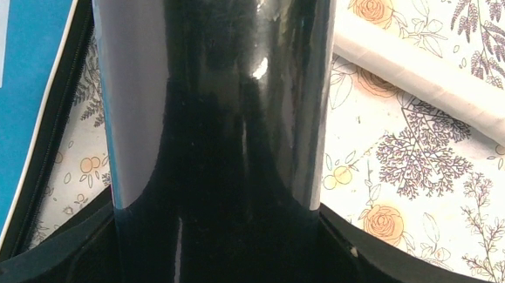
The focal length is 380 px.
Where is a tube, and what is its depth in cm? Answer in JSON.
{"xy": [214, 10], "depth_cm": 7.3}
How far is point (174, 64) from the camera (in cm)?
7.8
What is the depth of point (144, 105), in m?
0.085
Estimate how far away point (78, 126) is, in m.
0.281
